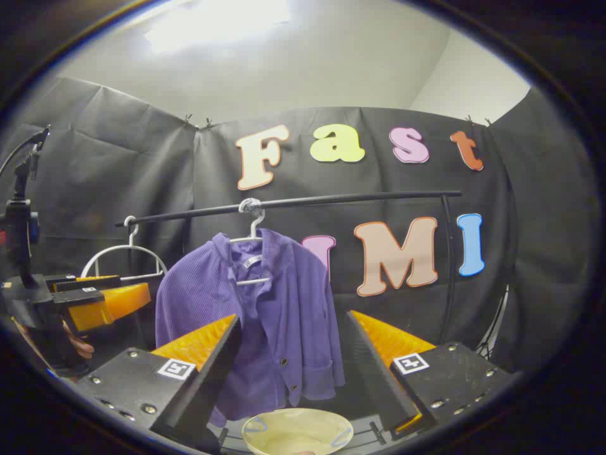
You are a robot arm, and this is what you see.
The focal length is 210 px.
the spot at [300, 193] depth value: 30.6 inches
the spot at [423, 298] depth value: 25.5 inches
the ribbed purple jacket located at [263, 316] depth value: 14.1 inches
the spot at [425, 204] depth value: 27.8 inches
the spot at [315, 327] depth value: 17.2 inches
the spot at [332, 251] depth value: 28.2 inches
